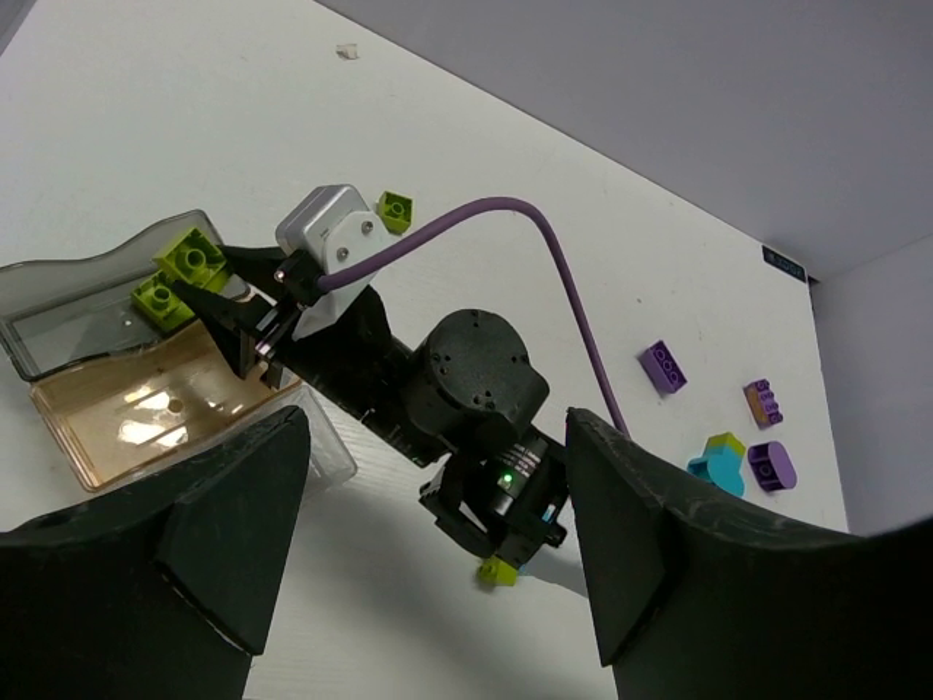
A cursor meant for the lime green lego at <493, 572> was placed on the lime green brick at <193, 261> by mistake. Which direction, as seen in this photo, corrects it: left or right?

right

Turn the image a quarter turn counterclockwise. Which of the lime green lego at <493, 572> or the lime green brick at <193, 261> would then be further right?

the lime green lego

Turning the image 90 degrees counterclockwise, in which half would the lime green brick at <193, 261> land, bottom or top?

bottom

